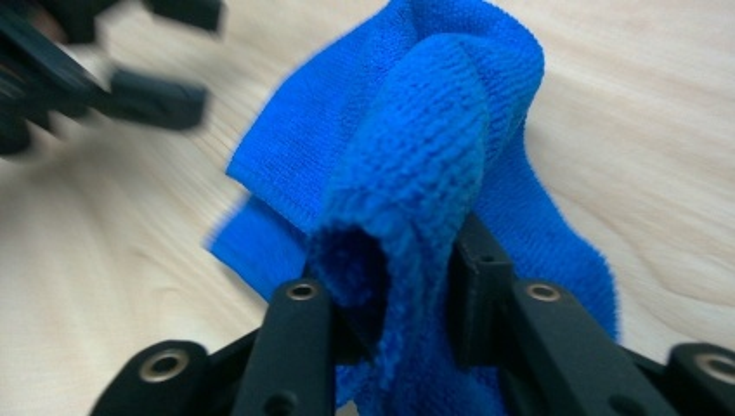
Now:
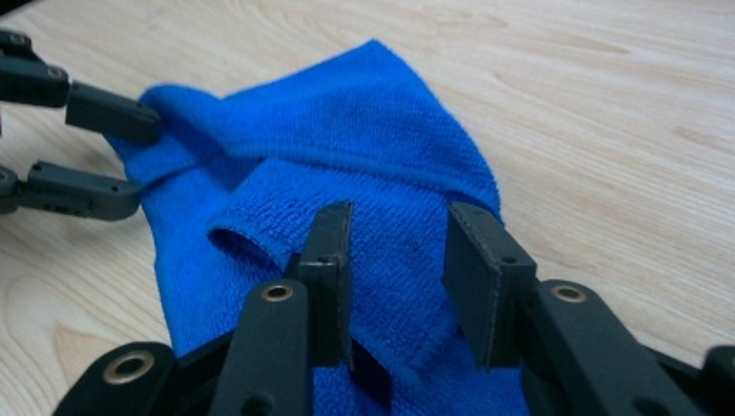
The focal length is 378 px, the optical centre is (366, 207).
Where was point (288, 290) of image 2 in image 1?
on the gripper
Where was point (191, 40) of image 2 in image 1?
[320, 17]
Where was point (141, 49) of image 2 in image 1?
[266, 28]
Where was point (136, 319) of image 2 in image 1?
hidden
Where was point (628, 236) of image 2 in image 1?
out of view
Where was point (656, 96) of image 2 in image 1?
out of view
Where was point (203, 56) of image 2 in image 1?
[335, 35]
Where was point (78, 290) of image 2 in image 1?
[222, 313]
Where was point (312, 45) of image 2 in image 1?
hidden
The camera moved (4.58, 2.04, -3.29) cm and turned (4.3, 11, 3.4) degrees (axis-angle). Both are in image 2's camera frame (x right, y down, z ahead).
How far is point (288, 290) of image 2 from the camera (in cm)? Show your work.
Same point in image 1: it moves with the camera, so can't triangulate
Estimated depth ≈ 6.9 cm
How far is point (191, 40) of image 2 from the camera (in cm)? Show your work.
Same point in image 1: (320, 17)
Lens distortion: small
Without the rotation = (320, 17) rotated by (-4.3, -11, -3.4) degrees = (236, 49)
Shift in x = 236 - 191 = 45 px
Pixels from centre = 236 - 366 = -130 px
Depth = (focal length × move right - pixels from centre × move ahead) / shift = (378 × 4.58 - (-130) × (-3.29)) / 45 = (1731.24 - 427.7) / 45 = 1303.54 / 45 = 29.0 cm
